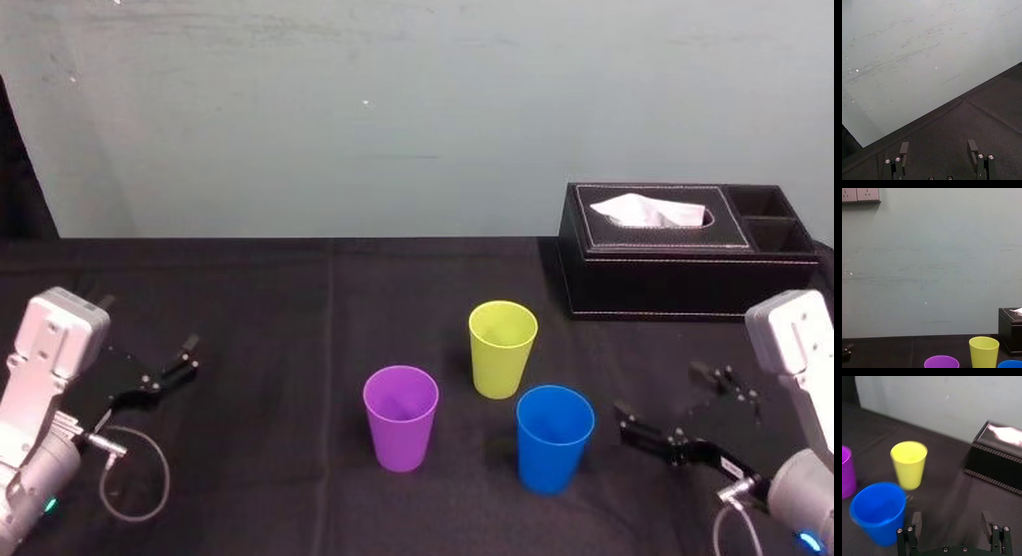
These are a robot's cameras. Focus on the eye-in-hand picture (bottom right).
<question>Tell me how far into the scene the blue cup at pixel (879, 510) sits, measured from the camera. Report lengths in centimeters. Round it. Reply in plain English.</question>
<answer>In this image, the depth of the blue cup at pixel (879, 510) is roughly 23 centimeters.</answer>
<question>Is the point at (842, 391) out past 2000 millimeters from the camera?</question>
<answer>no</answer>
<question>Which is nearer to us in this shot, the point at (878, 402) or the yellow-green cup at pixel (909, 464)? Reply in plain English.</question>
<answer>From the camera's viewpoint, the closer of the point at (878, 402) and the yellow-green cup at pixel (909, 464) is the yellow-green cup at pixel (909, 464).</answer>
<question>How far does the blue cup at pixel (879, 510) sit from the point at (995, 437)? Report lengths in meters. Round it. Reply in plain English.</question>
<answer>The point at (995, 437) and the blue cup at pixel (879, 510) sit about 0.27 meters from each other.</answer>
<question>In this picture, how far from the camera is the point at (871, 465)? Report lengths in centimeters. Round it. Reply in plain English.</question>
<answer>The depth of the point at (871, 465) is 36 centimeters.</answer>
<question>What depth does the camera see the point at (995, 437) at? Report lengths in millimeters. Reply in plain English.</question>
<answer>The distance from the camera to the point at (995, 437) is 314 millimeters.</answer>
